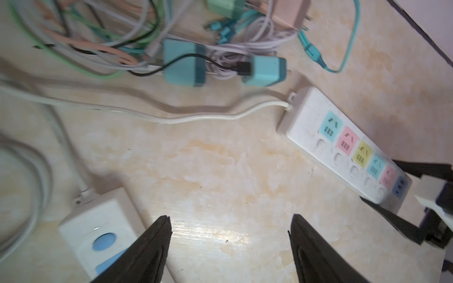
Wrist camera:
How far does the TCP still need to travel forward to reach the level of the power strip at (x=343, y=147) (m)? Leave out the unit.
0.151

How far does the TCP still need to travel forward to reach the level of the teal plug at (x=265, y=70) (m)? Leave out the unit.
0.138

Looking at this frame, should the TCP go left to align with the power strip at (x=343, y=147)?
No

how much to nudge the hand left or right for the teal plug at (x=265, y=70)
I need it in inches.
1.8 right

